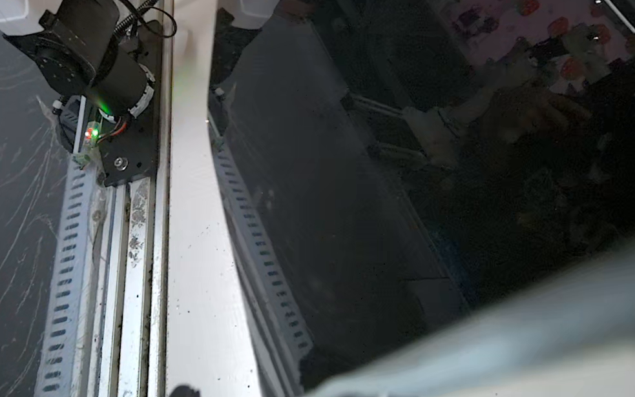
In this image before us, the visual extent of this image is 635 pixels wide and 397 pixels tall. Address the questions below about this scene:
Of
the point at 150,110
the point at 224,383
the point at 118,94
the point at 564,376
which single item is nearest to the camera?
the point at 564,376

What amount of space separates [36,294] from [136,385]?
0.15 meters

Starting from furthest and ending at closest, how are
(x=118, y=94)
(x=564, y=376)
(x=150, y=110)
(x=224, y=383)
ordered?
(x=150, y=110) > (x=118, y=94) > (x=224, y=383) > (x=564, y=376)

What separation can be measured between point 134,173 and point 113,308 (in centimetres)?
12.3

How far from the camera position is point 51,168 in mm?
478

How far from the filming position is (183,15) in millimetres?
509

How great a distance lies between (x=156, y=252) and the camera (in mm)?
402

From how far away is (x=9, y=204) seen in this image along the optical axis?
47.8cm

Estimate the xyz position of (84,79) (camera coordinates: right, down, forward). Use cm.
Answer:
(-21.4, -10.3, 37.6)

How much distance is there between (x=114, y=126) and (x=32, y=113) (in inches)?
6.50

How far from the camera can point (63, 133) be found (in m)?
0.48

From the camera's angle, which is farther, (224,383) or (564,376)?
(224,383)

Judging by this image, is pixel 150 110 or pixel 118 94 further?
pixel 150 110

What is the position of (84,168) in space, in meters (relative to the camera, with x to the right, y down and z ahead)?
(-0.256, -0.032, 0.458)

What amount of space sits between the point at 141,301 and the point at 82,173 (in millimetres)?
167

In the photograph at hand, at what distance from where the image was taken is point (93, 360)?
1.244 feet

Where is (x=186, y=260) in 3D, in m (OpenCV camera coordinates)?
(-0.120, 0.051, 0.392)

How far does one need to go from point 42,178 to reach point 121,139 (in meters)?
0.12

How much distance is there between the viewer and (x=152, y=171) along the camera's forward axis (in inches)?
16.98

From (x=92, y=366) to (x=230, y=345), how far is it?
13.3 centimetres

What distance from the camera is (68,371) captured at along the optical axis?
0.38 m

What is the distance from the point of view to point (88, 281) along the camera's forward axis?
1.340 ft
